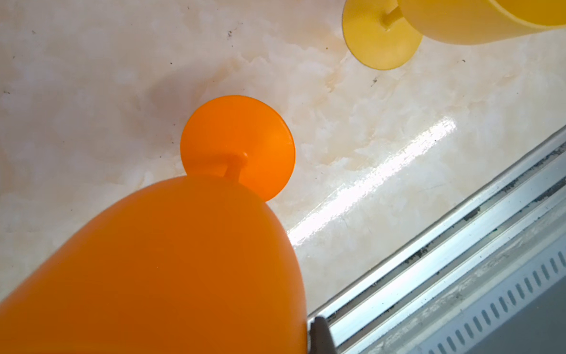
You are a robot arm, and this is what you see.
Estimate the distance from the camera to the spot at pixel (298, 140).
About 11.0 inches.
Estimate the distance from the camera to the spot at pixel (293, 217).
About 11.5 inches.
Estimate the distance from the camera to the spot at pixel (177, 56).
About 10.2 inches.
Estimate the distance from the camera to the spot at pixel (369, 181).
About 11.5 inches.
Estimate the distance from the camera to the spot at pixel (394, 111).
About 11.1 inches.
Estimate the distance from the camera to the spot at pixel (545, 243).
About 12.5 inches.
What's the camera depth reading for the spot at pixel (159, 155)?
About 10.7 inches.
